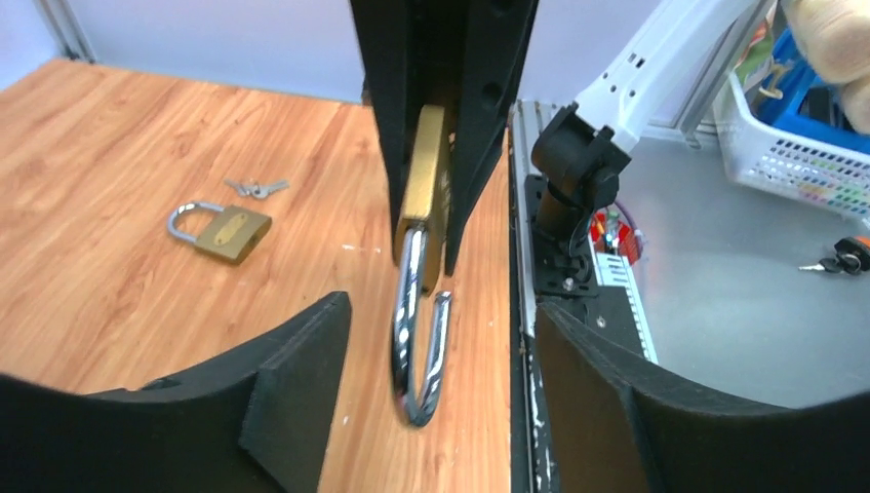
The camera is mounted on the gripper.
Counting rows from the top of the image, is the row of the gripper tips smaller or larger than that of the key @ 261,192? larger
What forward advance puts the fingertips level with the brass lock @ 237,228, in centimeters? roughly 23.1 cm
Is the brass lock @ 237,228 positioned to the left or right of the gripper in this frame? left
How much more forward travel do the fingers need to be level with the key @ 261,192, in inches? roughly 11.9 in
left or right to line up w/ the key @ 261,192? left
